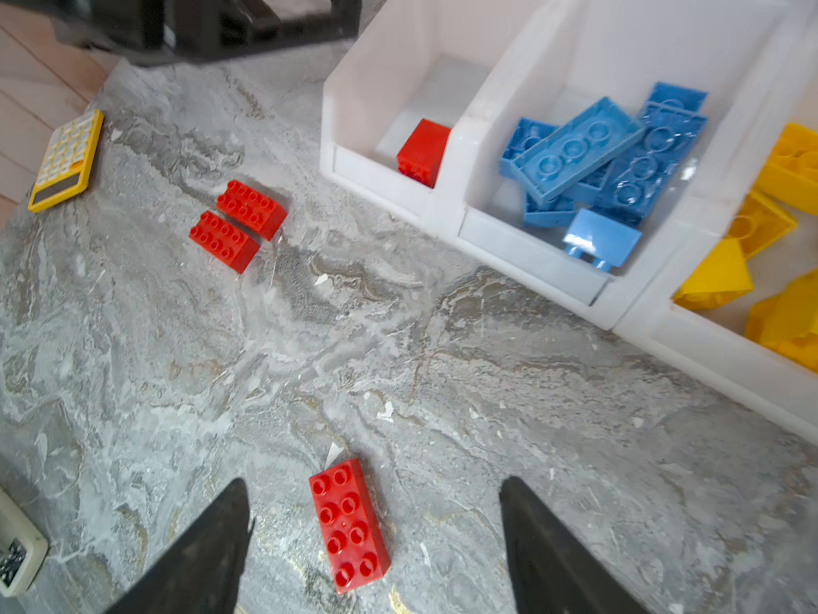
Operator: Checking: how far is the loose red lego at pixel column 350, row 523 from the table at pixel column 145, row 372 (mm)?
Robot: Roughly 233 mm.
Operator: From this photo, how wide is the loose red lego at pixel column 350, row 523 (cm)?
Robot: Roughly 3.6 cm.
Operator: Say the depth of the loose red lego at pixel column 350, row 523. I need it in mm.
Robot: Roughly 216 mm.
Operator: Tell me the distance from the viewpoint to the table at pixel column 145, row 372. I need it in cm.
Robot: Roughly 31.9 cm.
